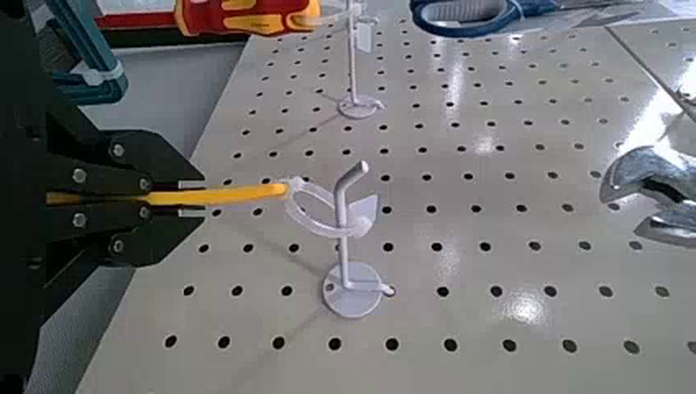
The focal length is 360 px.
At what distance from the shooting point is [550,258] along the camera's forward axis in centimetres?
20.3

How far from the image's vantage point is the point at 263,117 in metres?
0.312

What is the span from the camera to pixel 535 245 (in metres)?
0.211

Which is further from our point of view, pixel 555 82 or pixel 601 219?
pixel 555 82

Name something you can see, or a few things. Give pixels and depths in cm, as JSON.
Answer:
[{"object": "hook", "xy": [340, 204], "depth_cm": 13.2}]

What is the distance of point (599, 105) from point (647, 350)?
20.5 cm

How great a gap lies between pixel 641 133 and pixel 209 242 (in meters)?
0.322

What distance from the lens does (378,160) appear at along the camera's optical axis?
0.266 meters

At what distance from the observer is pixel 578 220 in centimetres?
21.9

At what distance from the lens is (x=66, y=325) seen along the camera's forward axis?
23.6 cm

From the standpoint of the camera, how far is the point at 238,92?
0.342m

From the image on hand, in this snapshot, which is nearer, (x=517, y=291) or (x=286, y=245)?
(x=517, y=291)

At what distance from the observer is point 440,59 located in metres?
0.355

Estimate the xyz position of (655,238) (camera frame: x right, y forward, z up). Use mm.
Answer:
(106, 122, -14)

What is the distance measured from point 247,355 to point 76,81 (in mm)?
185

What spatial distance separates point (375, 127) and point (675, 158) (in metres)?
0.196

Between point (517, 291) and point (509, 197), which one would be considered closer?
point (517, 291)

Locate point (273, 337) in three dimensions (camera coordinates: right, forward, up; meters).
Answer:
(-0.040, 0.184, -0.072)
